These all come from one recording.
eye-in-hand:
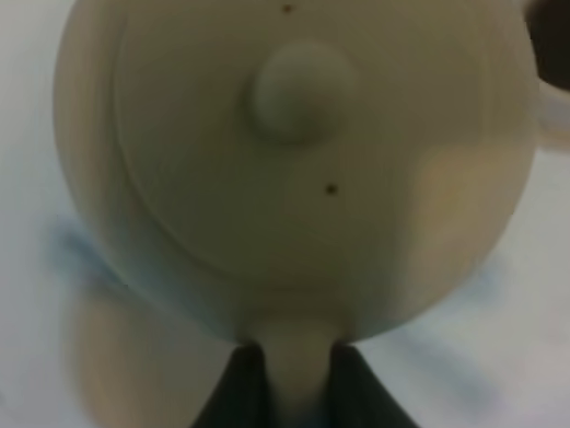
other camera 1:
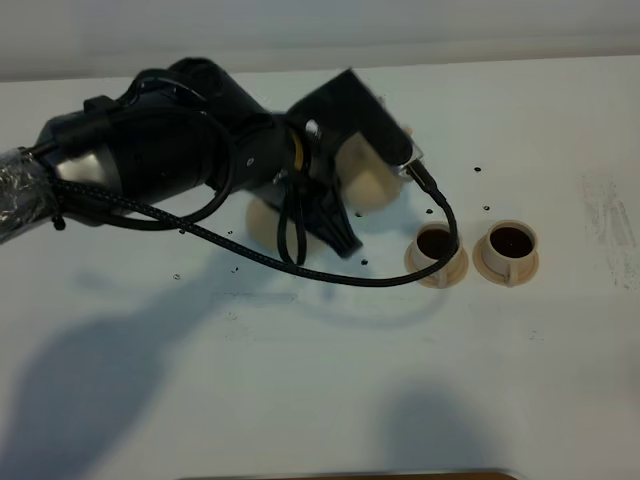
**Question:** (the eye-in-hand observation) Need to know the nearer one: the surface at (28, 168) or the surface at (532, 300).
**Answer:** the surface at (532, 300)

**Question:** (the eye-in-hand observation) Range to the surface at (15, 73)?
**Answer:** 31.9 cm

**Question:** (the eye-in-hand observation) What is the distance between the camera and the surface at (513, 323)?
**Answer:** 25.6 cm

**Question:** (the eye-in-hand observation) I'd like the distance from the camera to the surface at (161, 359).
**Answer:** 28.5 cm

